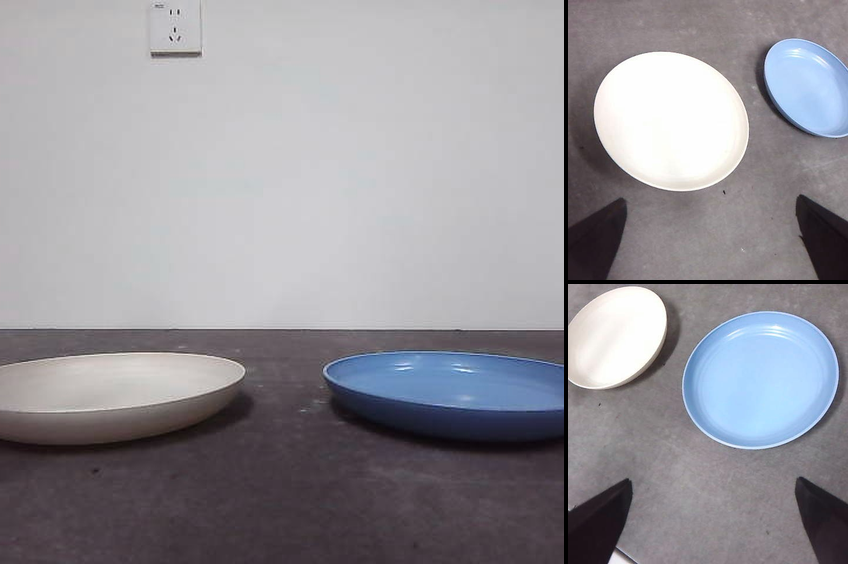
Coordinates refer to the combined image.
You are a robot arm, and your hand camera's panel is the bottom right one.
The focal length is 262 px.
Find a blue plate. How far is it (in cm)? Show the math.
Pixel: (761, 379)
Edges: (682, 380), (838, 380)
Size in pixels = 838 - 682 = 156 px
Real size ≈ 19.9 cm
Distance = focal length × real size / size in pixels = 262 × 19.9 / 156 = 33.4 cm
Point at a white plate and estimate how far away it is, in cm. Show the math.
Pixel: (613, 336)
Edges: (571, 382), (657, 296)
Size in pixels = √((657 - 571)² + (382 - 296)²) = 122 px
Real size ≈ 19.7 cm
Distance = focal length × real size / size in pixels = 262 × 19.7 / 122 = 42.3 cm
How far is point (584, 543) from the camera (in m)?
0.085
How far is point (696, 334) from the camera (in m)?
0.423
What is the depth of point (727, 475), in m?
0.332
